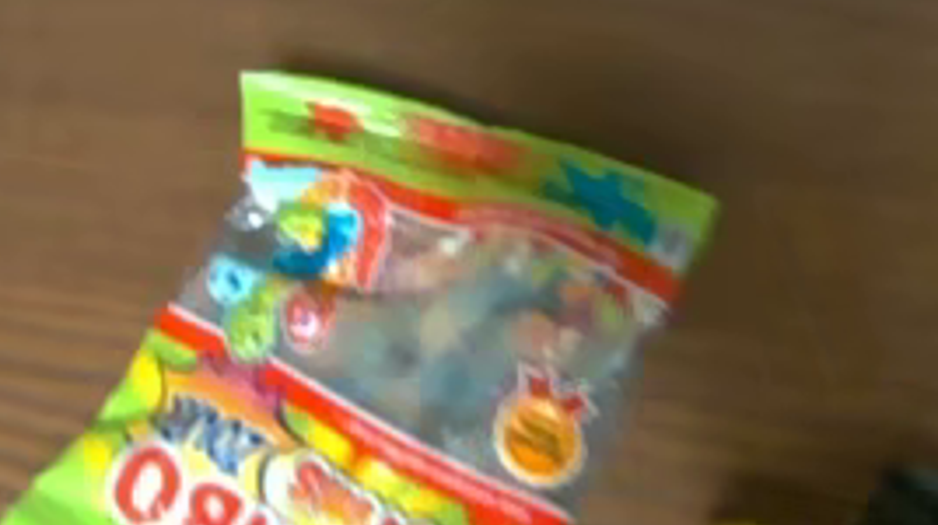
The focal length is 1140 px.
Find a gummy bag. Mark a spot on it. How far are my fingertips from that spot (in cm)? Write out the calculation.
Where the fingertips would meet: pixel (305, 516), depth ≈ 9.5 cm
Gummy bag: pixel (295, 519), depth ≈ 30.5 cm
Forward = object depth − fingertip depth = 30.5 − 9.5 = 21.0 cm
Right of the fingertips ≈ -0.5 cm
Down from the fingertips ≈ 7.5 cm
Total distance = √(forward² + right² + down²) = √(21.0² + (-0.5)² + 7.5²) = 22.3 cm
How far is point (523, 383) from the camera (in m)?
0.313
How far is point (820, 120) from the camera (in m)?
0.348
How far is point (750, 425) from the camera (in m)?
0.317
